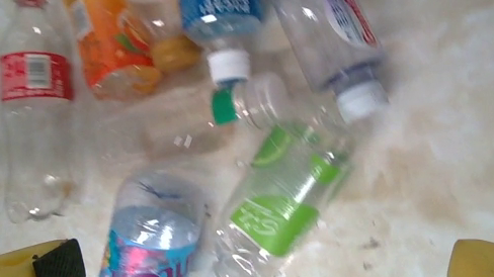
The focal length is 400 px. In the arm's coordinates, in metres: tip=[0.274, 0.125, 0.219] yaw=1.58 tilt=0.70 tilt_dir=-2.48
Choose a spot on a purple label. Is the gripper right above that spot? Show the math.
Purple label: pixel (329, 14)
Going straight down, the gripper lands at: (399, 182)
Gap right in the picture ~ -0.032 m
Gap up in the picture ~ 0.110 m
Picture right, in the arm's axes = (cos(yaw), sin(yaw)) = (cos(1.58), sin(1.58)) = (-0.009, 1.000)
Picture up, in the arm's axes = (-sin(yaw), cos(yaw)) = (-1.000, -0.009)
Move = gap right * picture right + gap up * picture up = -0.032 * (-0.009, 1.000) + 0.110 * (-1.000, -0.009) = (-0.110, -0.033) m
Target = tip + move = (0.274, 0.125) + (-0.110, -0.033) = (0.164, 0.092) m
Length of the move = sqrt((-0.110)**2 + (-0.033)**2) = 0.115 m
Lined up (within 0.02 m)? 0.115 >= 0.02, so no
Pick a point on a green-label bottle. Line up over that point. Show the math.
Green-label bottle: pixel (278, 211)
Going straight down, the gripper lands at: (399, 182)
Gap right in the picture ~ -0.066 m
Gap up in the picture ~ -0.015 m
Picture right, in the arm's axes = (cos(yaw), sin(yaw)) = (cos(1.58), sin(1.58)) = (-0.009, 1.000)
Picture up, in the arm's axes = (-sin(yaw), cos(yaw)) = (-1.000, -0.009)
Move = gap right * picture right + gap up * picture up = -0.066 * (-0.009, 1.000) + (-0.015) * (-1.000, -0.009) = (0.016, -0.066) m
Target = tip + move = (0.274, 0.125) + (0.016, -0.066) = (0.290, 0.059) m
Length of the move = sqrt(0.016**2 + (-0.066)**2) = 0.068 m
Lined up before the move (within 0.02 m)? 0.068 >= 0.02, so no
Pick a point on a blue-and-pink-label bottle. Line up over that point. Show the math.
Blue-and-pink-label bottle: pixel (147, 268)
Going straight down, the gripper lands at: (399, 182)
Gap right in the picture ~ -0.168 m
Gap up in the picture ~ -0.062 m
Picture right, in the arm's axes = (cos(yaw), sin(yaw)) = (cos(1.58), sin(1.58)) = (-0.009, 1.000)
Picture up, in the arm's axes = (-sin(yaw), cos(yaw)) = (-1.000, -0.009)
Move = gap right * picture right + gap up * picture up = -0.168 * (-0.009, 1.000) + (-0.062) * (-1.000, -0.009) = (0.064, -0.167) m
Target = tip + move = (0.274, 0.125) + (0.064, -0.167) = (0.338, -0.042) m
Length of the move = sqrt(0.064**2 + (-0.167)**2) = 0.179 m
Lined up before the move (within 0.02 m)? 0.179 >= 0.02, so no
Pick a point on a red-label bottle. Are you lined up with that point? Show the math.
Red-label bottle: pixel (33, 75)
Going straight down, the gripper lands at: (399, 182)
Gap right in the picture ~ -0.323 m
Gap up in the picture ~ 0.094 m
Picture right, in the arm's axes = (cos(yaw), sin(yaw)) = (cos(1.58), sin(1.58)) = (-0.009, 1.000)
Picture up, in the arm's axes = (-sin(yaw), cos(yaw)) = (-1.000, -0.009)
Move = gap right * picture right + gap up * picture up = -0.323 * (-0.009, 1.000) + 0.094 * (-1.000, -0.009) = (-0.091, -0.324) m
Target = tip + move = (0.274, 0.125) + (-0.091, -0.324) = (0.183, -0.199) m
Length of the move = sqrt((-0.091)**2 + (-0.324)**2) = 0.337 m
Lined up (within 0.02 m)? 0.337 >= 0.02, so no
